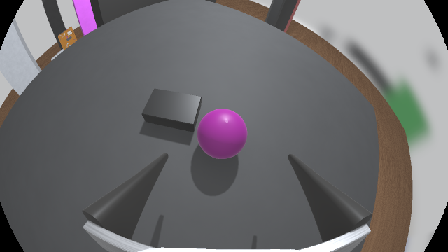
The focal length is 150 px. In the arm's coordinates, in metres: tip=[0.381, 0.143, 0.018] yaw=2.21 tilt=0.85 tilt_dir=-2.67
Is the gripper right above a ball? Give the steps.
Ball: pixel (222, 133)
Where the gripper would land if lowered straight down: (217, 172)
Gap right in the picture ≈ -0.004 m
Gap up in the picture ≈ 0.029 m
Picture right, in the arm's axes = (cos(yaw), sin(yaw)) = (cos(2.21), sin(2.21)) = (-0.597, 0.803)
Picture up, in the arm's axes = (-sin(yaw), cos(yaw)) = (-0.803, -0.597)
Move = gap right * picture right + gap up * picture up = -0.004 * (-0.597, 0.803) + 0.029 * (-0.803, -0.597) = (-0.021, -0.021) m
Target = tip + move = (0.381, 0.143) + (-0.021, -0.021) = (0.360, 0.122) m
Distance to move = sqrt((-0.021)^2 + (-0.021)^2) = 0.030 m
Lined up (within 0.02 m)? 0.030 >= 0.02, so no
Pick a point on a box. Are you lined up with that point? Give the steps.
Box: pixel (173, 109)
Where the gripper would land if lowered straight down: (217, 172)
Gap right in the picture ≈ -0.068 m
Gap up in the picture ≈ 0.076 m
Picture right, in the arm's axes = (cos(yaw), sin(yaw)) = (cos(2.21), sin(2.21)) = (-0.597, 0.803)
Picture up, in the arm's axes = (-sin(yaw), cos(yaw)) = (-0.803, -0.597)
Move = gap right * picture right + gap up * picture up = -0.068 * (-0.597, 0.803) + 0.076 * (-0.803, -0.597) = (-0.020, -0.100) m
Target = tip + move = (0.381, 0.143) + (-0.020, -0.100) = (0.361, 0.043) m
Distance to move = sqrt((-0.020)^2 + (-0.100)^2) = 0.102 m
Lined up (within 0.02 m)? 0.102 >= 0.02, so no
